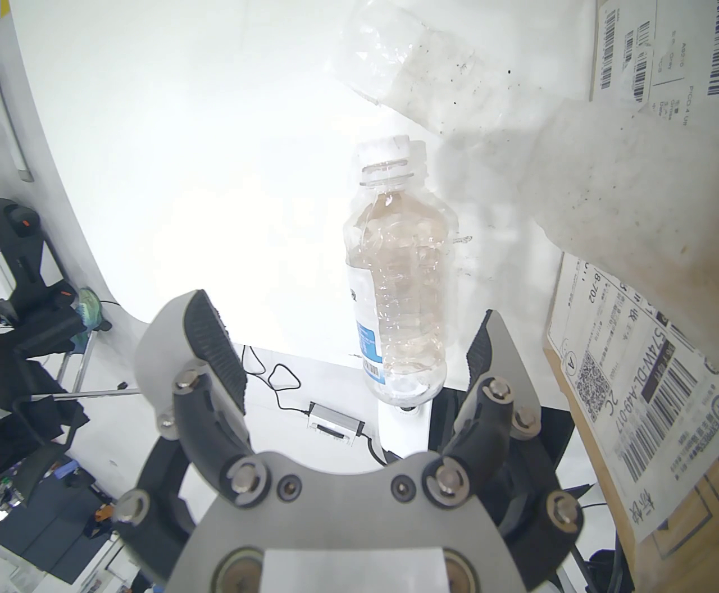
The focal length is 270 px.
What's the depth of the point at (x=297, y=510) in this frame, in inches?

~2.1 inches.

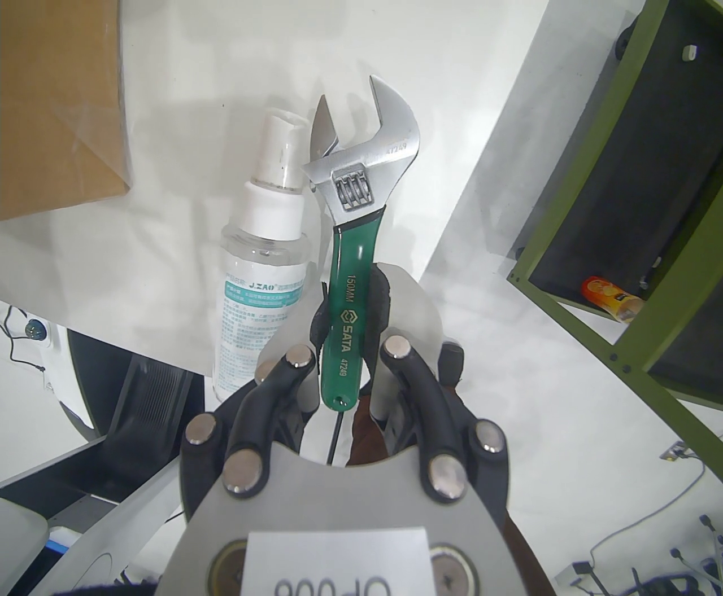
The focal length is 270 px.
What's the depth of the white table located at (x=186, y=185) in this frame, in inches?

~5.3 inches.

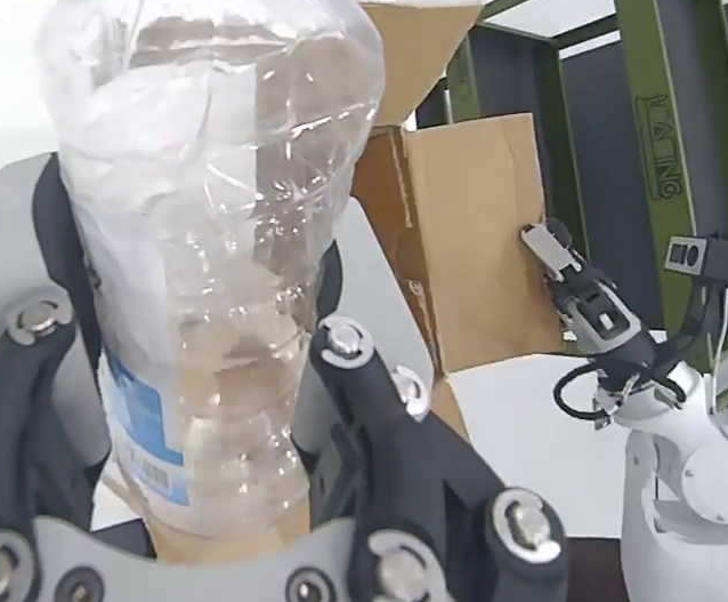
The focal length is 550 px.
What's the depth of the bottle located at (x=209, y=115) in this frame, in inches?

~3.2 inches.

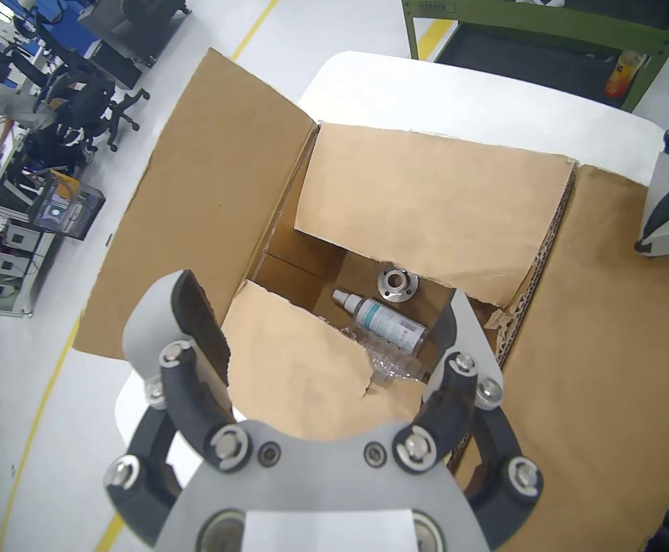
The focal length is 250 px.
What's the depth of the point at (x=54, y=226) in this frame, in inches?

~77.1 inches.

